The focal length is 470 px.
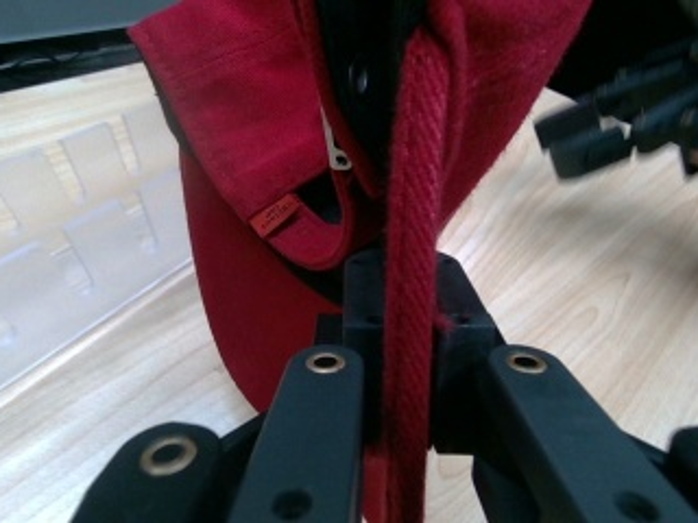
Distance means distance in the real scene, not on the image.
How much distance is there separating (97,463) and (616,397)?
259 millimetres

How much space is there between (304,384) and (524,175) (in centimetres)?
37.6

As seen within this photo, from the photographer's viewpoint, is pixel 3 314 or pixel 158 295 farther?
pixel 158 295

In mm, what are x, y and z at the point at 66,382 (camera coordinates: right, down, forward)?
(-137, 59, 227)

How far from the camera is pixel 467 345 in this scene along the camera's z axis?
0.08 m

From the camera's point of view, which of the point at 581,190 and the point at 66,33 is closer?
the point at 581,190

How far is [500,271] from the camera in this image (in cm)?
31.2

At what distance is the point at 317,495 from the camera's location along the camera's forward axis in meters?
0.05

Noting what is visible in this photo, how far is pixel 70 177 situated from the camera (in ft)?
0.88

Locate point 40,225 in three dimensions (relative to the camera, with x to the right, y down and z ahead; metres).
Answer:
(-0.169, -0.020, 0.258)

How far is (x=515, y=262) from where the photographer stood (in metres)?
0.32

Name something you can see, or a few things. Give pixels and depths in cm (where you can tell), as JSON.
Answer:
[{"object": "ribbed red strap", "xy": [413, 271], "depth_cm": 7.0}, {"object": "clear plastic tray", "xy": [29, 271]}]

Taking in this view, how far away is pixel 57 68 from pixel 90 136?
1633 mm

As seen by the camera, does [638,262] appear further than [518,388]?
Yes

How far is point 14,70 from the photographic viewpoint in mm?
1496

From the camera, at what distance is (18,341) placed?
0.702 ft

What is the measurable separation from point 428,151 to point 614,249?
328 mm

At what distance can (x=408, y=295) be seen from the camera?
0.07m
